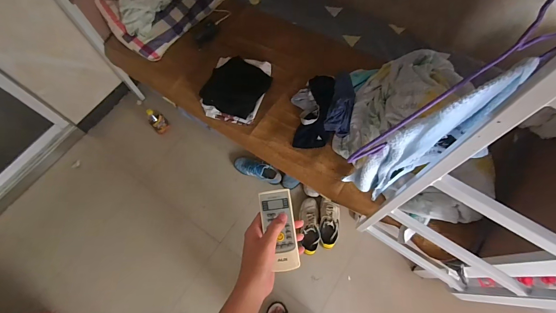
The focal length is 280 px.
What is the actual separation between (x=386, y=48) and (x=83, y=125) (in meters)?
1.896

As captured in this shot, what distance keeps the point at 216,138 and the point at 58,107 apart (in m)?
0.925

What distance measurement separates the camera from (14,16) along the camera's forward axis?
1.268 metres

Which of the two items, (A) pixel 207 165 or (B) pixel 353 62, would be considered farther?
(A) pixel 207 165

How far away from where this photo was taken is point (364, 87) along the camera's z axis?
129.2 centimetres

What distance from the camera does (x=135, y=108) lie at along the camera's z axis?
197.7 cm

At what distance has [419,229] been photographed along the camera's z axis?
791 millimetres

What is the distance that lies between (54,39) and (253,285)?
5.577ft

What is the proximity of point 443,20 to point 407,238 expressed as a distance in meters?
1.248

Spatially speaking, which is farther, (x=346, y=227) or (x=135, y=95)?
(x=135, y=95)

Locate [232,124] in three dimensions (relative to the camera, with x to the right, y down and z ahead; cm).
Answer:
(-20.4, -14.3, 128.8)

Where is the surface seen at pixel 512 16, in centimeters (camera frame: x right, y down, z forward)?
(109.1, -65.3, 132.4)

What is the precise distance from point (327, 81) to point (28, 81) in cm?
151.9

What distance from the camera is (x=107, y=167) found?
6.150ft

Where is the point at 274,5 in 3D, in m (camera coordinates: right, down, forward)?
(-0.020, -0.822, 1.551)

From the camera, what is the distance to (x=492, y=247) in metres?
0.974

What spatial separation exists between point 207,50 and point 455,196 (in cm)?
140.6

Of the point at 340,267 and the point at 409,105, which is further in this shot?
the point at 340,267

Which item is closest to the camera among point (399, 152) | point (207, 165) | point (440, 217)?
point (399, 152)

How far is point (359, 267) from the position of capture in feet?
4.653

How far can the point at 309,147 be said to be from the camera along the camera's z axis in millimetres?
1231

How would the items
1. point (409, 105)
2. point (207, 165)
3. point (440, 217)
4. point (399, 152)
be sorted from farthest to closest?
point (207, 165) > point (409, 105) > point (440, 217) > point (399, 152)

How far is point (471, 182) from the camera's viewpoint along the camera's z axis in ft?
3.208
